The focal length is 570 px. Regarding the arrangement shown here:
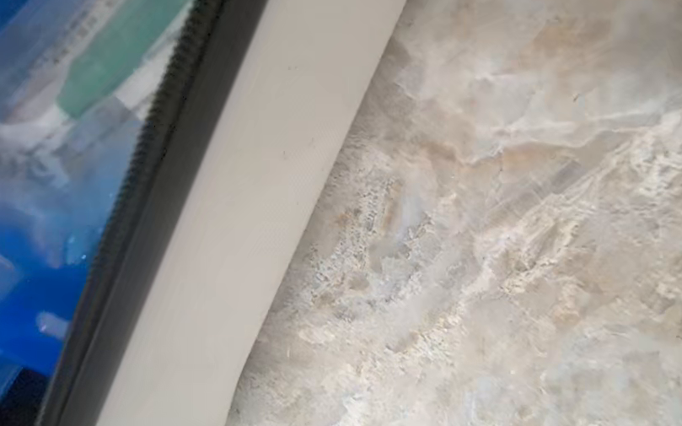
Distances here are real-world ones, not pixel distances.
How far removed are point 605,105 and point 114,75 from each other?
152mm

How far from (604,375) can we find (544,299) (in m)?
0.031

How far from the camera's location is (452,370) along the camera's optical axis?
8.28 inches

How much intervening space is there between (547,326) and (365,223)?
7.8cm

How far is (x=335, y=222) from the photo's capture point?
23.3 cm

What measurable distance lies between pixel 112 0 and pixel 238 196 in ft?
0.234

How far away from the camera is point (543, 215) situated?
191mm

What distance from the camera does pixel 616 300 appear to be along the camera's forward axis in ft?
0.590

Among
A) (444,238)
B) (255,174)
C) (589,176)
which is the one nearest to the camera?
(255,174)

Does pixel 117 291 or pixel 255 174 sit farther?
pixel 255 174

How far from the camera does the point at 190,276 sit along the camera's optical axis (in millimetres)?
156

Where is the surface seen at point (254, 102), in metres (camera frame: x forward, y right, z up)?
(0.138, -0.020, 0.024)

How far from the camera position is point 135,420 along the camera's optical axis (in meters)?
0.168

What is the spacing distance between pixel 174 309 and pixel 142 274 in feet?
0.101

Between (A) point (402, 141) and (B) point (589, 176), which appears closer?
(B) point (589, 176)

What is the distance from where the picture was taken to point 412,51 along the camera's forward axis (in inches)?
8.33

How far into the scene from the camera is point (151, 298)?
14.5 cm

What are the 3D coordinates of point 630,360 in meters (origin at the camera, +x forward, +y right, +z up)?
(0.178, 0.096, -0.046)

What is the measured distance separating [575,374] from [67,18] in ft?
0.631

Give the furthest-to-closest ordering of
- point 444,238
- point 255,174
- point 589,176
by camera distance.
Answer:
1. point 444,238
2. point 589,176
3. point 255,174

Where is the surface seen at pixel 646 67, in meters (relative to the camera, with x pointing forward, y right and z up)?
(0.172, 0.097, 0.043)

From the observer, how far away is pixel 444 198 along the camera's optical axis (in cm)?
20.8

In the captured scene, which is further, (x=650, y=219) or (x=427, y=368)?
(x=427, y=368)
